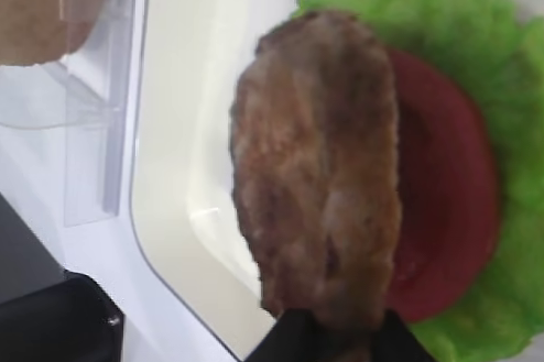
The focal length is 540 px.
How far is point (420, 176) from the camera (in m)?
0.133
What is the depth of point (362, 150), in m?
0.099
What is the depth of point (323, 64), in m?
0.100
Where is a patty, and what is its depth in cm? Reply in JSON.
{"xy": [318, 167], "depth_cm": 10.6}
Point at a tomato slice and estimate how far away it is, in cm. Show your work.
Pixel: (444, 200)
Edges: (443, 311), (445, 76)
Size in pixels = √((445 - 443)² + (311 - 76)²) = 235 px
True size ≈ 6.1 cm
Depth = focal length · true size / size in pixels = 540 · 6.1 / 235 = 14.0 cm
